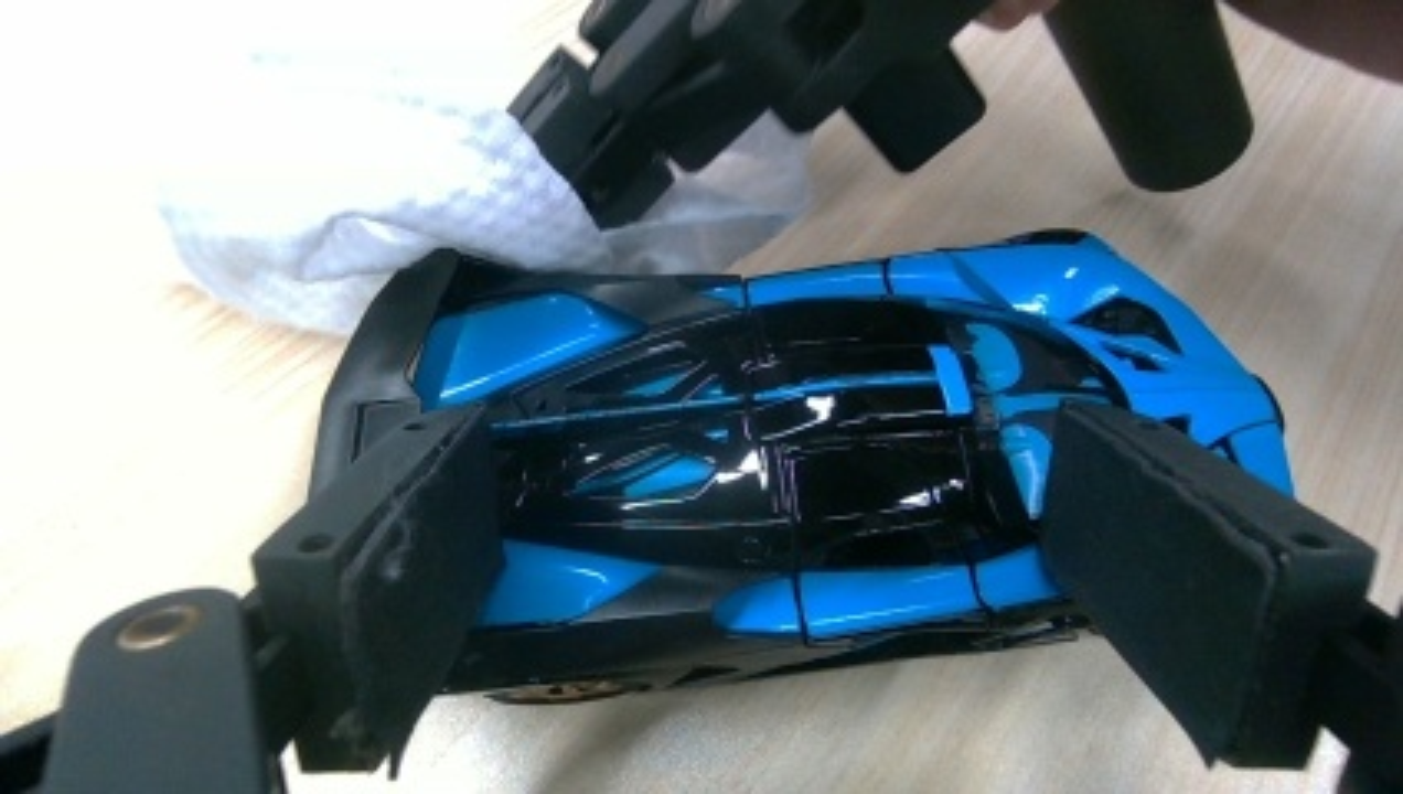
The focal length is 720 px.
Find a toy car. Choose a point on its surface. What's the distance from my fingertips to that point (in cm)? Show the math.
Where the fingertips would meet: at (763, 444), depth ≈ 11.4 cm
Toy car: at (775, 435), depth ≈ 10.0 cm
Forward = object depth - fingertip depth = 10.0 - 11.4 = -1.4 cm
Right of the fingertips ≈ 0.1 cm
Down from the fingertips ≈ -0.2 cm
Straight-line distance = √(forward² + right² + down²) = √((-1.4)² + 0.1² + (-0.2)²) = 1.4 cm
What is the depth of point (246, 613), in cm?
5.5
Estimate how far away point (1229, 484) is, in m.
0.066
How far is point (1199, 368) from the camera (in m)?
0.121
